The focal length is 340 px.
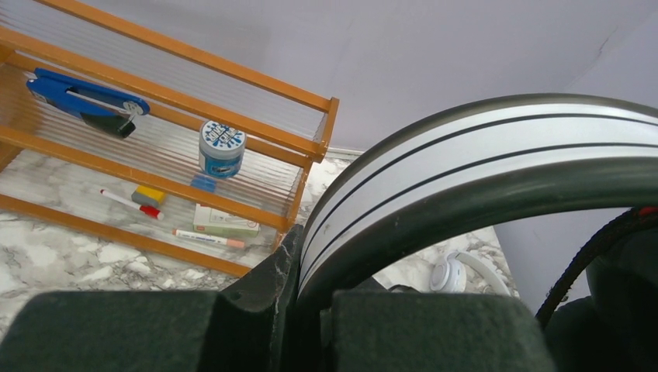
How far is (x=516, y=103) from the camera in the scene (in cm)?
7.8

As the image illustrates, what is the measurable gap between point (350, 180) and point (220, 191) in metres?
0.457

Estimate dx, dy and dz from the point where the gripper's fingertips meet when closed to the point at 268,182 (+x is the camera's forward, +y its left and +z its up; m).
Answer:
(0.470, 0.111, 0.032)

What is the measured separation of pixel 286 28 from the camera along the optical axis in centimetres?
55.6

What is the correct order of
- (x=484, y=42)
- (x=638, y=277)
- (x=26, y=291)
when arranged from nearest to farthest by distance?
1. (x=638, y=277)
2. (x=26, y=291)
3. (x=484, y=42)

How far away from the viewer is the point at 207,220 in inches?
22.67

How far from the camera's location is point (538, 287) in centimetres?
78.1

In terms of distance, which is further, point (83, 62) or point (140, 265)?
point (140, 265)

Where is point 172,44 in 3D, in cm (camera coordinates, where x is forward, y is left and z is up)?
(43.5, 20.9, 19.0)

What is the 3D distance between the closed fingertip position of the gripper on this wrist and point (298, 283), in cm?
6.4

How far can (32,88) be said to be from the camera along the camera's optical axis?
1.536ft

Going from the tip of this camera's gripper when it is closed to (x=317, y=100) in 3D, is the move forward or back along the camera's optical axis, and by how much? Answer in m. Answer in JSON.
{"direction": "forward", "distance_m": 0.320}

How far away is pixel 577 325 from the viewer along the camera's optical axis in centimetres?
12.6

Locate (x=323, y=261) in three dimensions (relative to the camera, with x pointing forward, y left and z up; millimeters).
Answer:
(79, 2, -17)

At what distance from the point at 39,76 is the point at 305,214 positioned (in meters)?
0.480

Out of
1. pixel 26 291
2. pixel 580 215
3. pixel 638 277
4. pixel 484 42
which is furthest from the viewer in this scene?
pixel 580 215

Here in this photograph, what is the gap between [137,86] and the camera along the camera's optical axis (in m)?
0.383

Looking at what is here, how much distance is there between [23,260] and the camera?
19.83 inches

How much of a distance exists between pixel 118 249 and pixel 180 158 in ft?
0.635

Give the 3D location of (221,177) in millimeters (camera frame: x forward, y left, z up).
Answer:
(509, 168, 18)

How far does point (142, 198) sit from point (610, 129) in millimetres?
637

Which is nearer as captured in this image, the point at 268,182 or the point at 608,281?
the point at 608,281

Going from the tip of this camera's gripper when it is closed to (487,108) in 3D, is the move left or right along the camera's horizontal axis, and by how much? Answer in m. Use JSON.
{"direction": "right", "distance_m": 0.045}

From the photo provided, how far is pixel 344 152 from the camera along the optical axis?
840mm

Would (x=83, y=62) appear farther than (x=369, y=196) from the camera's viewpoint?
Yes

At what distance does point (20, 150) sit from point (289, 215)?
500mm

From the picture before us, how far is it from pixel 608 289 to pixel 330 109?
37.6cm
